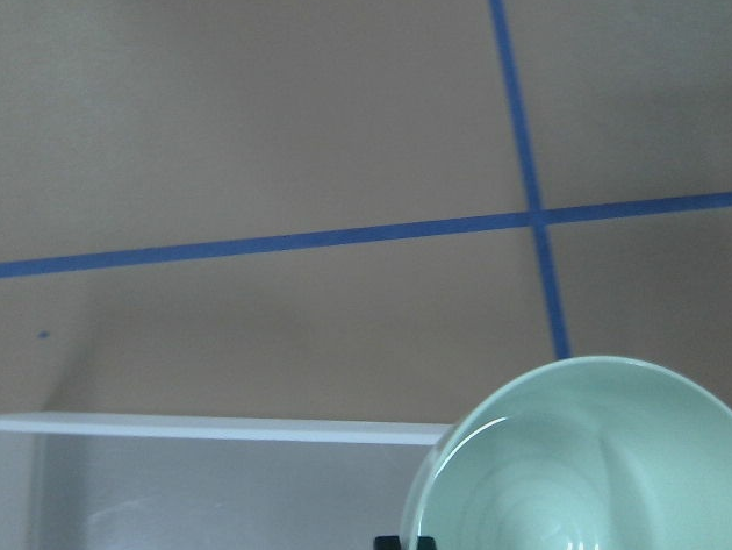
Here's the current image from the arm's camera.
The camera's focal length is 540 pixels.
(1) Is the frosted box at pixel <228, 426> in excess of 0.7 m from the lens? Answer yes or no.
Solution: no
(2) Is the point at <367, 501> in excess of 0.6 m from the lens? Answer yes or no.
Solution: no
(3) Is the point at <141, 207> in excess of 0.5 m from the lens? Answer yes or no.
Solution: no
